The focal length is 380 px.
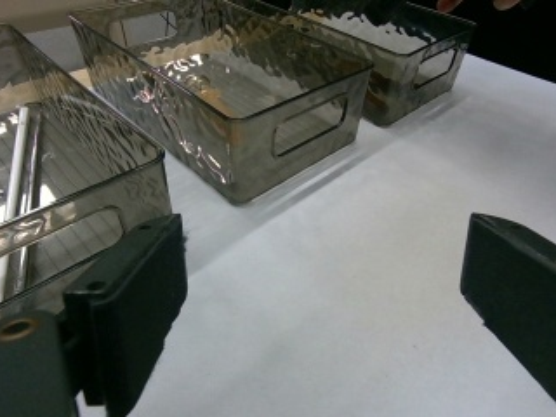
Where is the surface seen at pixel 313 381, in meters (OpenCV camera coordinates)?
(0.019, 0.092, 0.199)

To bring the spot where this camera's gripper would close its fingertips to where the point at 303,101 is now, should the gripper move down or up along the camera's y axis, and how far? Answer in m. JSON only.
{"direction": "up", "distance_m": 0.084}

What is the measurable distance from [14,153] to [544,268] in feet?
1.229

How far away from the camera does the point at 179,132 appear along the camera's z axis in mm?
305

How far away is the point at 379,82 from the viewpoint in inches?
14.19

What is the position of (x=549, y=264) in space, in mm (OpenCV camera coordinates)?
(52, 11, 69)

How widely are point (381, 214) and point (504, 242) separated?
0.702 feet

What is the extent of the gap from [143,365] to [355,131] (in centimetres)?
31.3

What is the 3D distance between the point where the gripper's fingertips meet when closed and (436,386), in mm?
141

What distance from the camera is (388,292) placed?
24.0 centimetres

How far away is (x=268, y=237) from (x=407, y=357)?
11.9 cm

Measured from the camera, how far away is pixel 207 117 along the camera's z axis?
259 millimetres

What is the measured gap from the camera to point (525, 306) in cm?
7.5

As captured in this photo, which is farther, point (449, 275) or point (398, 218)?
point (398, 218)

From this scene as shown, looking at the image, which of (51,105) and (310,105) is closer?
(310,105)

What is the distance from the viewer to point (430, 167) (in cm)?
34.0

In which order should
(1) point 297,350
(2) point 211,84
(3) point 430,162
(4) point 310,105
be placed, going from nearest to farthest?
(1) point 297,350, (4) point 310,105, (3) point 430,162, (2) point 211,84

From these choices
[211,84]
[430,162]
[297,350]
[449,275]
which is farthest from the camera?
[211,84]

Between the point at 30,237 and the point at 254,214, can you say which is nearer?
the point at 30,237

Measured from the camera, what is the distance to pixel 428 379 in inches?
7.88

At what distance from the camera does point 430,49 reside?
0.354 m

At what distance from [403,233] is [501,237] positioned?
202 millimetres

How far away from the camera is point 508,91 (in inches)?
18.22

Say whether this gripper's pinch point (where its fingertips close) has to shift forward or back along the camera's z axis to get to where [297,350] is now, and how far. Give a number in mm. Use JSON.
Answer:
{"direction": "forward", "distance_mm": 98}

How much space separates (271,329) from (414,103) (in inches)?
11.80

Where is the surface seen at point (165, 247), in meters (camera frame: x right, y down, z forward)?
(-0.025, 0.009, 0.087)

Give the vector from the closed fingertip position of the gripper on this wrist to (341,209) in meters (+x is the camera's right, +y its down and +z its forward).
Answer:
(0.035, -0.007, 0.182)
